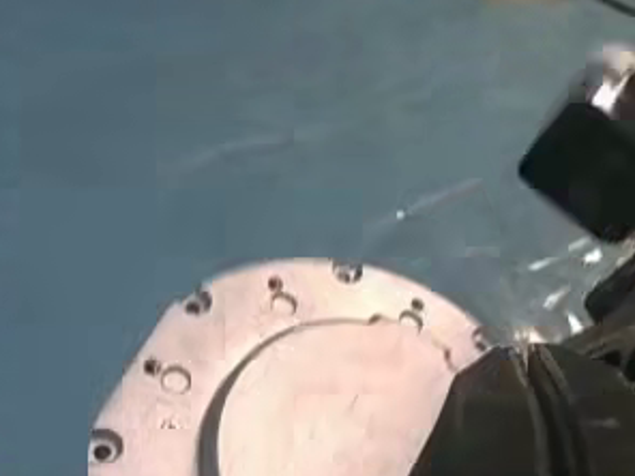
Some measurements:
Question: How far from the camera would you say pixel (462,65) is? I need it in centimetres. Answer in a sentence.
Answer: The camera is separated from pixel (462,65) by 46.6 cm.

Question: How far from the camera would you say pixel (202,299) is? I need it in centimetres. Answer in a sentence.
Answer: The camera is separated from pixel (202,299) by 17.5 cm.

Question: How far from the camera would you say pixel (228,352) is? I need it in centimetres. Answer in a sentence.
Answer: The camera is separated from pixel (228,352) by 16.6 cm.

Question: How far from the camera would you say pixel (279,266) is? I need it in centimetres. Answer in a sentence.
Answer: The camera is separated from pixel (279,266) by 18.5 cm.

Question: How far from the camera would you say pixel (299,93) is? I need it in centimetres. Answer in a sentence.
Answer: The camera is separated from pixel (299,93) by 38.1 cm.

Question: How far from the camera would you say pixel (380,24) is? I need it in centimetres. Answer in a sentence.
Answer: The camera is separated from pixel (380,24) by 48.4 cm.

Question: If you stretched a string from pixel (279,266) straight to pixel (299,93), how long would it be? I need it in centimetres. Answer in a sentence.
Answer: Pixel (279,266) and pixel (299,93) sit about 20.9 cm from each other.

